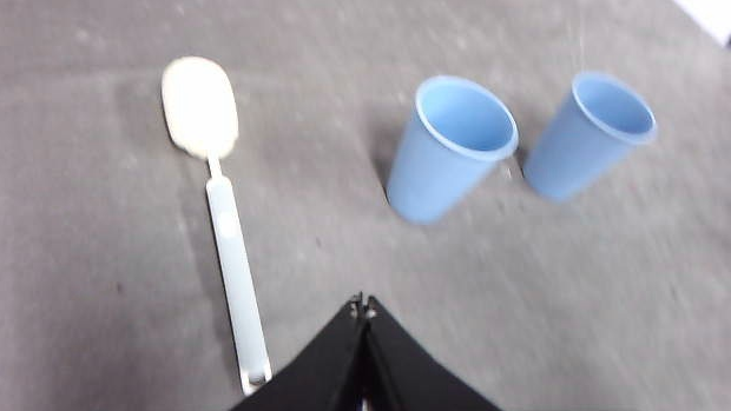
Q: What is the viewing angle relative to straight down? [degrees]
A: 41
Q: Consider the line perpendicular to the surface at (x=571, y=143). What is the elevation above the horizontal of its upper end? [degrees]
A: 11
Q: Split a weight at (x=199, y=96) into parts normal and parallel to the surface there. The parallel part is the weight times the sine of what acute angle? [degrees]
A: 26
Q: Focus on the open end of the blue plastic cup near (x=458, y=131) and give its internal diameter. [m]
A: 0.072
